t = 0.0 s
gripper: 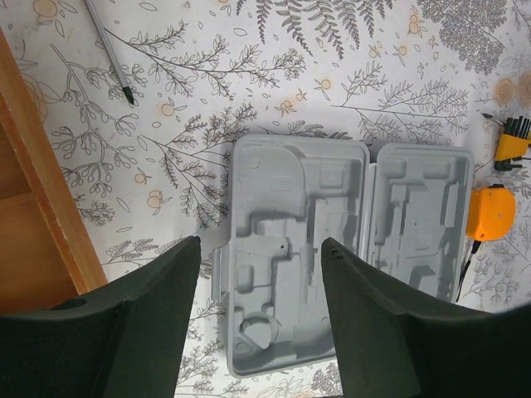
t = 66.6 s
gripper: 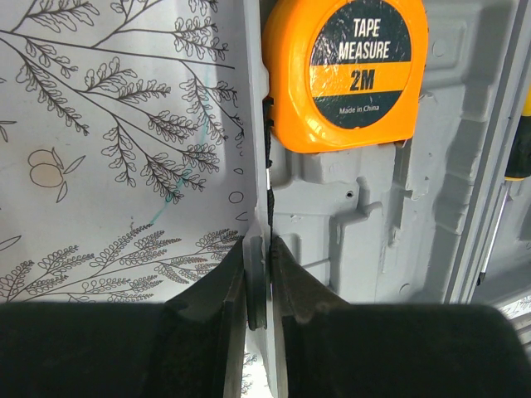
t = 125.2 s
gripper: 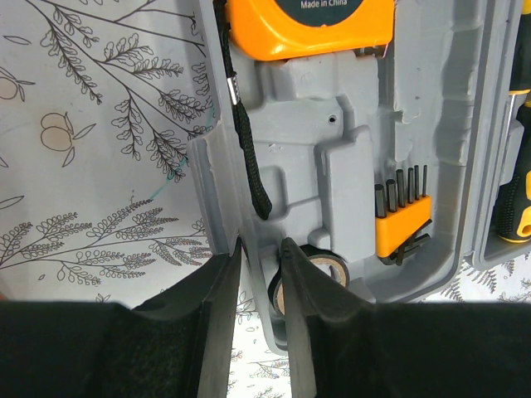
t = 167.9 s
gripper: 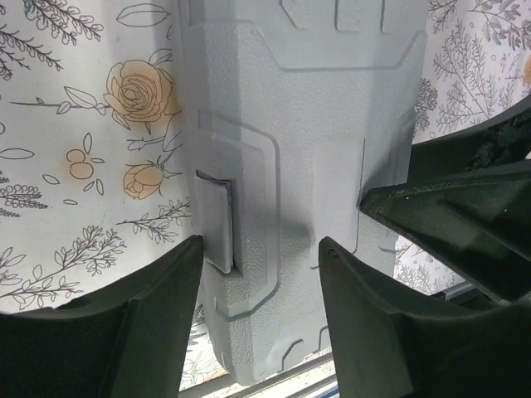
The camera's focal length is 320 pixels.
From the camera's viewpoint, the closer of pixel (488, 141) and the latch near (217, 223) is the latch near (217, 223).
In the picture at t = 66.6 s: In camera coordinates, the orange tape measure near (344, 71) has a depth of 10.4 cm.
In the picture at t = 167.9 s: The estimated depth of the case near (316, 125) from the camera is 13.1 cm.
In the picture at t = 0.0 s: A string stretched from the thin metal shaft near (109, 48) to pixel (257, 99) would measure 11.0 cm.
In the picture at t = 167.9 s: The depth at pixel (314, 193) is 14.3 cm.
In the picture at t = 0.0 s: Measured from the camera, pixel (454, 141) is 33.8 cm away.
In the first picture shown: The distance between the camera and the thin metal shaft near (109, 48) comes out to 21.5 cm.
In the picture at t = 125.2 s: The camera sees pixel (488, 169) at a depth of 16.2 cm.
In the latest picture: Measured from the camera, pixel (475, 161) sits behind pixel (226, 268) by 5.5 cm.
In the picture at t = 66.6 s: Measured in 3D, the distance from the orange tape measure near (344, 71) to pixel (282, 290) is 7.2 cm.
